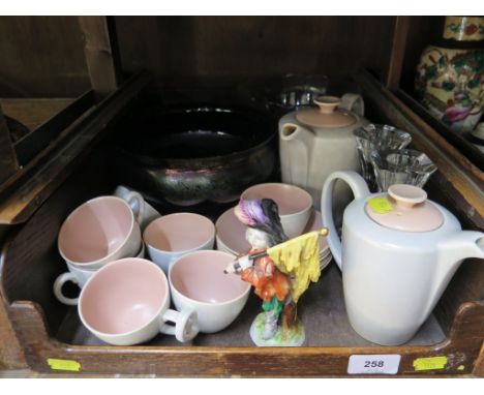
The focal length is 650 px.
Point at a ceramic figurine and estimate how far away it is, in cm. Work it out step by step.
Pixel: (275, 272)
Edge pixels: (265, 199), (285, 345)
Apparent span = √((285 - 265)² + (345 - 199)²) = 147 px
Physical span ≈ 13.9 cm
Depth = focal length · physical span / apparent span = 650 · 13.9 / 147 = 61.5 cm
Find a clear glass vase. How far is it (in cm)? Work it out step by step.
Pixel: (400, 168)
Edge pixels: (373, 168), (435, 168)
Apparent span = 435 - 373 = 62 px
Physical span ≈ 6.8 cm
Depth = focal length · physical span / apparent span = 650 · 6.8 / 62 = 71.3 cm
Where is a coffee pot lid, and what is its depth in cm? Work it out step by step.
Pixel: (404, 210)
Edge pixels: (366, 203), (443, 216)
Apparent span = √((443 - 366)² + (216 - 203)²) = 78 px
Physical span ≈ 7.3 cm
Depth = focal length · physical span / apparent span = 650 · 7.3 / 78 = 60.8 cm
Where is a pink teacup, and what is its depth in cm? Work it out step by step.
Pixel: (131, 304)
Edge pixels: (82, 290), (195, 323)
Apparent span = √((195 - 82)² + (323 - 290)²) = 118 px
Physical span ≈ 12.5 cm
Depth = focal length · physical span / apparent span = 650 · 12.5 / 118 = 68.9 cm
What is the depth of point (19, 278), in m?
0.623
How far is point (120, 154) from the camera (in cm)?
80.5
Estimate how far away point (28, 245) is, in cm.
64.3
